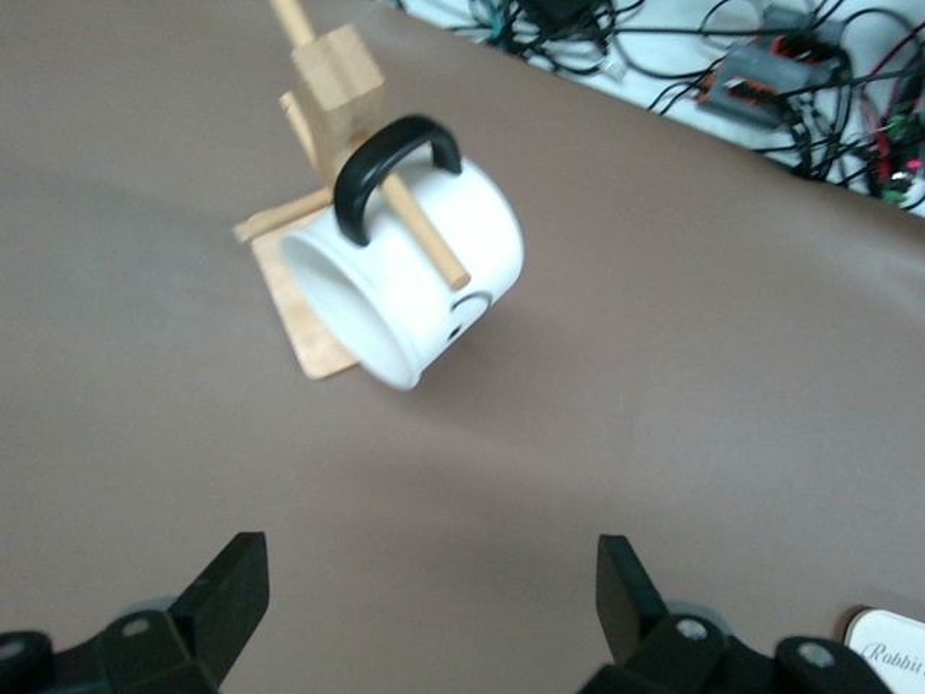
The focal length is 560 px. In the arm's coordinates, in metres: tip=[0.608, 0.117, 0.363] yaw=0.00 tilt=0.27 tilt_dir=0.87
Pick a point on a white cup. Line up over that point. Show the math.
White cup: pixel (380, 295)
Where the gripper would land: (390, 465)
Error right in the image ≈ -0.014 m
Error up in the image ≈ 0.097 m
Image right, in the arm's axes = (cos(yaw), sin(yaw)) = (cos(0.00), sin(0.00)) = (1.000, 0.000)
Image up, in the arm's axes = (-sin(yaw), cos(yaw)) = (0.000, 1.000)
Move = error right × image right + error up × image up = -0.014 × (1.000, 0.000) + 0.097 × (0.000, 1.000) = (-0.014, 0.097) m
Target = tip + move = (0.608, 0.117) + (-0.014, 0.097) = (0.594, 0.214) m
Length of the move = √((-0.014)² + 0.097²) = 0.098 m
Already lined up (within 0.02 m)? 0.098 ≥ 0.02, so no
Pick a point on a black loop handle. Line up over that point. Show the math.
Black loop handle: pixel (406, 133)
Where the gripper would land: (390, 465)
Error right in the image ≈ -0.004 m
Error up in the image ≈ 0.155 m
Image right, in the arm's axes = (cos(yaw), sin(yaw)) = (cos(0.00), sin(0.00)) = (1.000, 0.000)
Image up, in the arm's axes = (-sin(yaw), cos(yaw)) = (0.000, 1.000)
Move = error right × image right + error up × image up = -0.004 × (1.000, 0.000) + 0.155 × (0.000, 1.000) = (-0.004, 0.155) m
Target = tip + move = (0.608, 0.117) + (-0.004, 0.155) = (0.604, 0.272) m
Length of the move = √((-0.004)² + 0.155²) = 0.155 m
Already lined up (within 0.02 m)? 0.155 ≥ 0.02, so no
